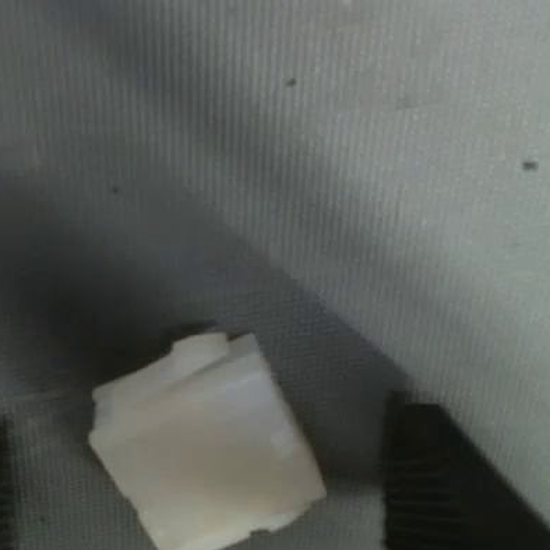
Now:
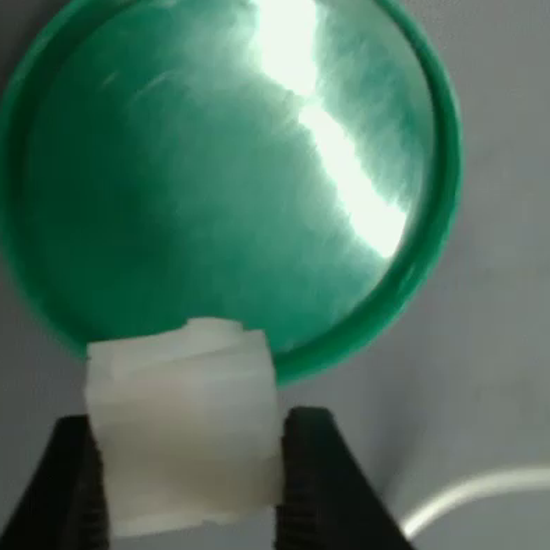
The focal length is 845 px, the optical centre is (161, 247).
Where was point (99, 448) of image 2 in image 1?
on the gripper
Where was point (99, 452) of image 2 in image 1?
on the gripper
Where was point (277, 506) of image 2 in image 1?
on the gripper
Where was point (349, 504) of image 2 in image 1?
on the gripper
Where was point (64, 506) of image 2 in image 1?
on the gripper
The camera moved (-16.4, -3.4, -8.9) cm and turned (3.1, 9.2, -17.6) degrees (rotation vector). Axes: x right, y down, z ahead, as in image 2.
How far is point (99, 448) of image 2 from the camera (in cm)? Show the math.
Match in image 1: it moves with the camera, so can't triangulate
Depth ≈ 10.4 cm
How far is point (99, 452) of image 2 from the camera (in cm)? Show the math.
Match in image 1: it moves with the camera, so can't triangulate
Depth ≈ 10.3 cm
